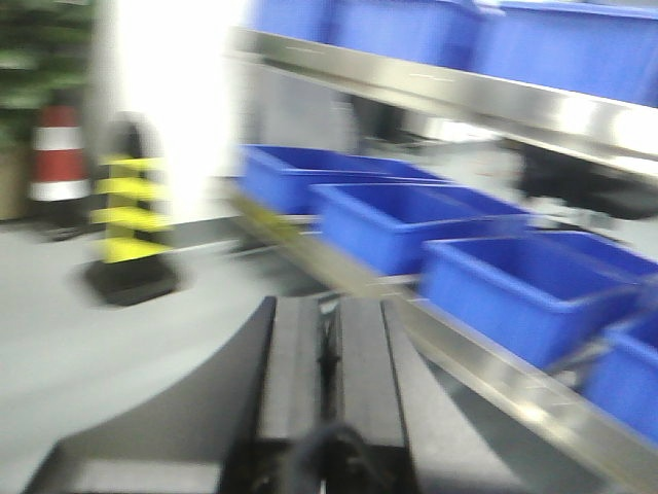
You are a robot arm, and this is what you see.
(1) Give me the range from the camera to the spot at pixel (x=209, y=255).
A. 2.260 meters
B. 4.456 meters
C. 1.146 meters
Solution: A
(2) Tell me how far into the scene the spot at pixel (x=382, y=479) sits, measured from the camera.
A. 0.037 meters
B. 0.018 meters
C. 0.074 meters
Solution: C
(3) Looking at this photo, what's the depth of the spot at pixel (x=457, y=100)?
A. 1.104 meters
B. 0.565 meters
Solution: A
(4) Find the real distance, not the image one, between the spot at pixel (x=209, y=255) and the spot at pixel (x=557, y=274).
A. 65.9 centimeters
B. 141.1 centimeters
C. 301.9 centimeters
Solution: B
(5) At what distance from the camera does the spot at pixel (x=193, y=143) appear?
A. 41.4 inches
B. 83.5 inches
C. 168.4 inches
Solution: B
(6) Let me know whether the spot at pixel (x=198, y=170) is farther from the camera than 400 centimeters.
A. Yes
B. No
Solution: B
